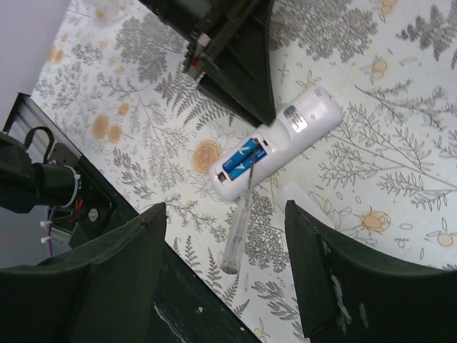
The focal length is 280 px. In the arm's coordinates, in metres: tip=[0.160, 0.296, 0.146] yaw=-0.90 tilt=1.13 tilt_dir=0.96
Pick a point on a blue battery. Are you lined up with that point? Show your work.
Blue battery: pixel (246, 150)
Going straight down, the gripper lands at: (301, 217)
Gap right in the image ≈ -0.043 m
Gap up in the image ≈ 0.063 m
Image right, in the arm's axes = (cos(yaw), sin(yaw)) = (cos(-0.90), sin(-0.90)) = (0.622, -0.783)
Image up, in the arm's axes = (-sin(yaw), cos(yaw)) = (0.783, 0.622)
Move = gap right × image right + gap up × image up = -0.043 × (0.622, -0.783) + 0.063 × (0.783, 0.622) = (0.023, 0.073) m
Target = tip + move = (0.160, 0.296) + (0.023, 0.073) = (0.183, 0.369) m
Distance to move = √(0.023² + 0.073²) = 0.077 m
Lined up (within 0.02 m)? 0.077 ≥ 0.02, so no
